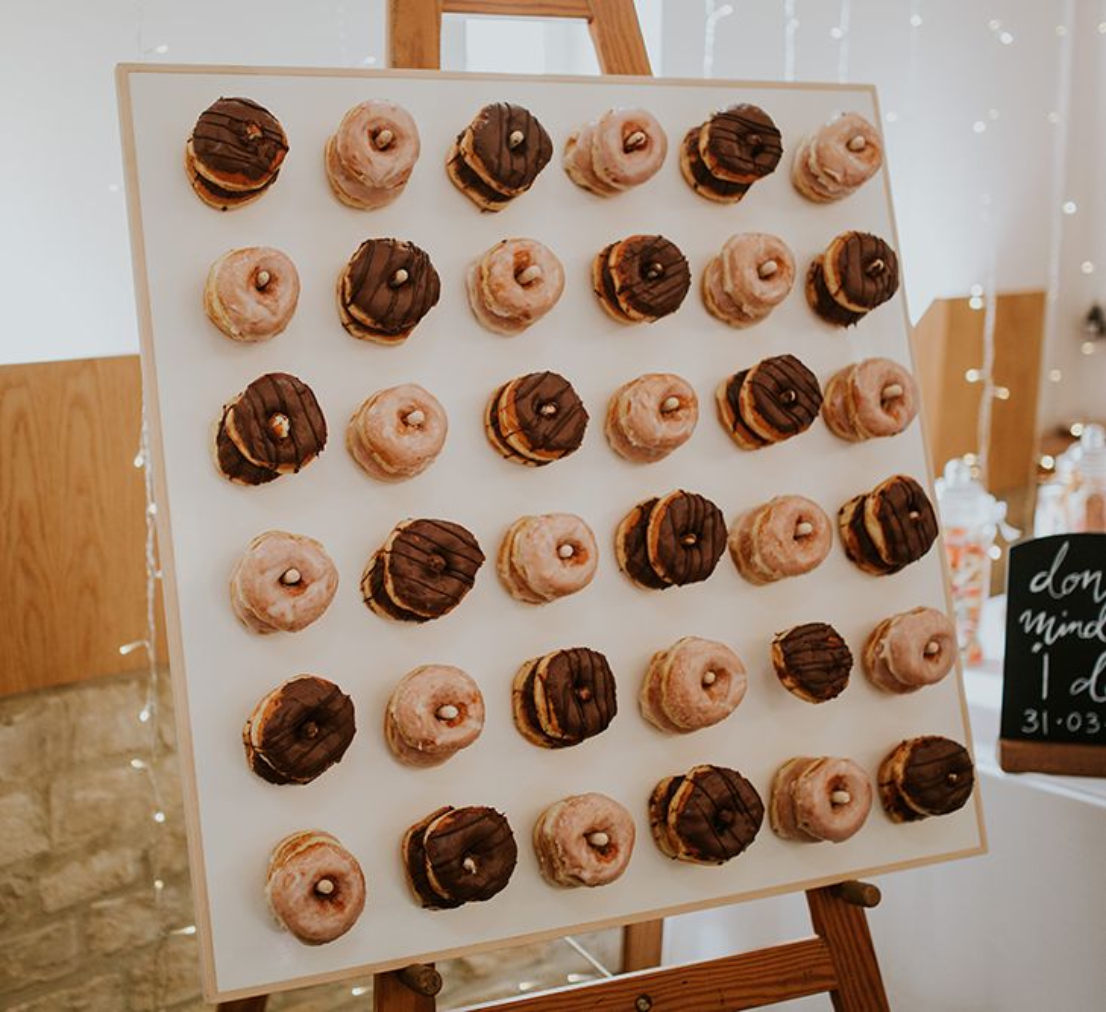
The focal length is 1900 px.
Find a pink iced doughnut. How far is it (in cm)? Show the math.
Position in the image: (372, 154)
Opposite edges: (352, 205), (392, 102)
Span in the image = sqrt((392 - 352)^2 + (205 - 102)^2) = 110 px
Actual span: about 9.5 cm
Depth = focal length * actual span / span in the image = 1900 * 9.5 / 110 = 164.1 cm
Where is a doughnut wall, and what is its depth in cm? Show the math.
Position in the image: (530, 507)
Opposite edges: (424, 75), (636, 917)
Span in the image = sqrt((636 - 424)^2 + (917 - 75)^2) = 868 px
Actual span: about 77.1 cm
Depth = focal length * actual span / span in the image = 1900 * 77.1 / 868 = 168.8 cm
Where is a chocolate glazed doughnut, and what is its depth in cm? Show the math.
Position in the image: (299, 730)
Opposite edges: (252, 770), (343, 692)
Span in the image = sqrt((343 - 252)^2 + (770 - 692)^2) = 120 px
Actual span: about 9.9 cm
Depth = focal length * actual span / span in the image = 1900 * 9.9 / 120 = 156.8 cm
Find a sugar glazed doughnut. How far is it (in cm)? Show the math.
Position in the image: (314, 886)
Opposite edges: (299, 832), (331, 941)
Span in the image = sqrt((331 - 299)^2 + (941 - 832)^2) = 114 px
Actual span: about 9.3 cm
Depth = focal length * actual span / span in the image = 1900 * 9.3 / 114 = 155.0 cm
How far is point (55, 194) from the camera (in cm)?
208.3
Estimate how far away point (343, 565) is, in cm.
162.8
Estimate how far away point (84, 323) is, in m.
2.130
